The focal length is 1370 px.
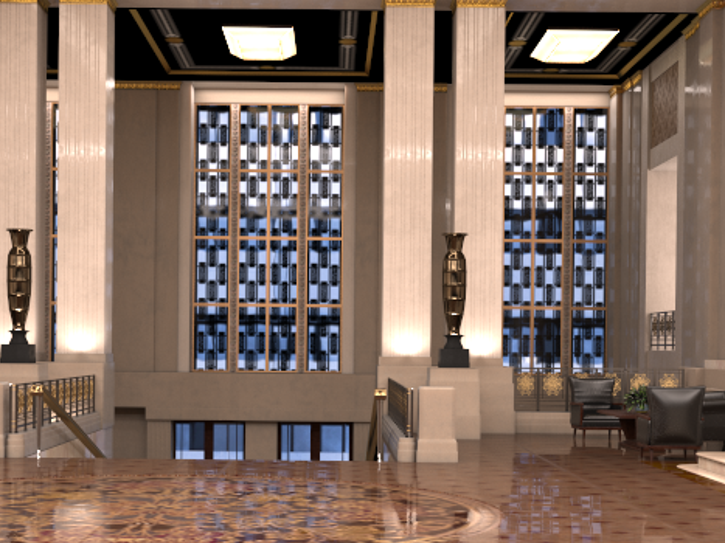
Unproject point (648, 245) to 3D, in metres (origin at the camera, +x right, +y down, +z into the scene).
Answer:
(5.14, -0.45, 24.91)

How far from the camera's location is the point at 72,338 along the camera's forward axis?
19.8 metres

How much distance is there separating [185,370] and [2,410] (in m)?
12.1

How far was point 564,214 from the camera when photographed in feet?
90.2

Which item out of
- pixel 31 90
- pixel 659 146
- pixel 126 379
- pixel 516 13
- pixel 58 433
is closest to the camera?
pixel 58 433

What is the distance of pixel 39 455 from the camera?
573 inches

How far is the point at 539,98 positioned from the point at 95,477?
55.8 feet

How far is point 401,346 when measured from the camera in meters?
19.9

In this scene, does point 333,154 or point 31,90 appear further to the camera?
point 333,154

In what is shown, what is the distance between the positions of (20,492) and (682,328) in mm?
13551

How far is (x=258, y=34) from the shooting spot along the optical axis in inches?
900

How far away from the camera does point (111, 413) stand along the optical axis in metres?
20.2

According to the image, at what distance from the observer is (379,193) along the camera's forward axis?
26.8 metres

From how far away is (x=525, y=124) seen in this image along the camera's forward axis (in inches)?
1087

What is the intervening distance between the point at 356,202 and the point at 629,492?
51.1 feet

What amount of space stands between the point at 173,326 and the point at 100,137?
725cm

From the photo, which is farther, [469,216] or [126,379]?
[126,379]

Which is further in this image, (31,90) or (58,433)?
(31,90)

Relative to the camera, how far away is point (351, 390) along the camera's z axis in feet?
86.1

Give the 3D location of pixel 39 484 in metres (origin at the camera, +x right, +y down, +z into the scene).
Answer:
(-2.84, 1.87, 11.84)

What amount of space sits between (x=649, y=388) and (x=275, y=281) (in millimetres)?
13219

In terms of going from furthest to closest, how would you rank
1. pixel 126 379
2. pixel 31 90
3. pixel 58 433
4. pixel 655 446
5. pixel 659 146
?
pixel 126 379 > pixel 659 146 > pixel 31 90 > pixel 58 433 > pixel 655 446

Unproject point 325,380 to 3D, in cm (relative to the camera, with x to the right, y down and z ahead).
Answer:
(-72, 211, 2625)
